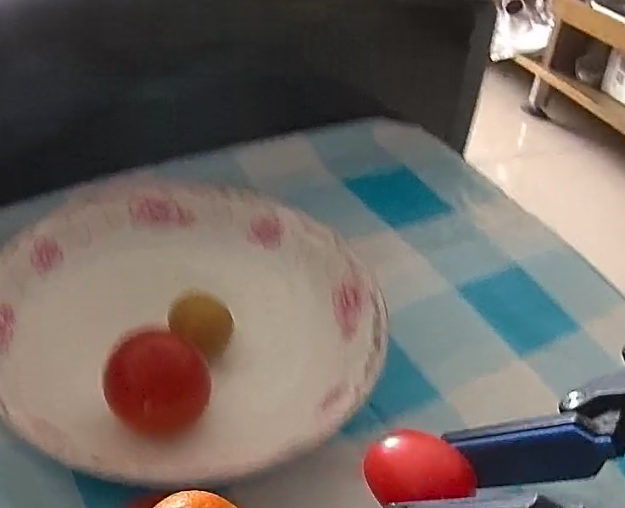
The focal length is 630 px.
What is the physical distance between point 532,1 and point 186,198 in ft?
4.772

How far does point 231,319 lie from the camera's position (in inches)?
10.98

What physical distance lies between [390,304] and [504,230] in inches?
4.81

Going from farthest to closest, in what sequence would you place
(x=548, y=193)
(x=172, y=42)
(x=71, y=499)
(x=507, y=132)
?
1. (x=507, y=132)
2. (x=548, y=193)
3. (x=172, y=42)
4. (x=71, y=499)

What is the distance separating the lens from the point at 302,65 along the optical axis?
42.1 cm

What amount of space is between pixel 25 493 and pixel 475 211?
32.8 cm

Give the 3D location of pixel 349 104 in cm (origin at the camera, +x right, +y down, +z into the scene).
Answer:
(3.0, -11.2, 46.9)

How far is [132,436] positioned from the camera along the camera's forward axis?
0.235m

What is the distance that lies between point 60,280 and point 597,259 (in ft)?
3.052

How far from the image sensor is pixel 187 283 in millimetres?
315

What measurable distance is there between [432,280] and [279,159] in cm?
13.8

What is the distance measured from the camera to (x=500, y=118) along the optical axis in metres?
1.417

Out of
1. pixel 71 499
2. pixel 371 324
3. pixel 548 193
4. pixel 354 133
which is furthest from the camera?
pixel 548 193

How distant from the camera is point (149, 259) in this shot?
32.3cm

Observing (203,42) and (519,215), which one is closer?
(203,42)

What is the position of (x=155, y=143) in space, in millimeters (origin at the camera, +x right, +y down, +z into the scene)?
(-97, -72, 393)

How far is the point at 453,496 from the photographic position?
0.166m

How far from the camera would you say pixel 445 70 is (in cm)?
50.4

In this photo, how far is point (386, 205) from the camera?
41.0 centimetres

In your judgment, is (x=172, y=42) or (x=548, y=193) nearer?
(x=172, y=42)

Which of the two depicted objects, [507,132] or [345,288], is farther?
[507,132]

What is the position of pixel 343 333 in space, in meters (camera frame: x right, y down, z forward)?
(0.014, 0.036, 0.288)

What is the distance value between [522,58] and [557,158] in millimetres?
276
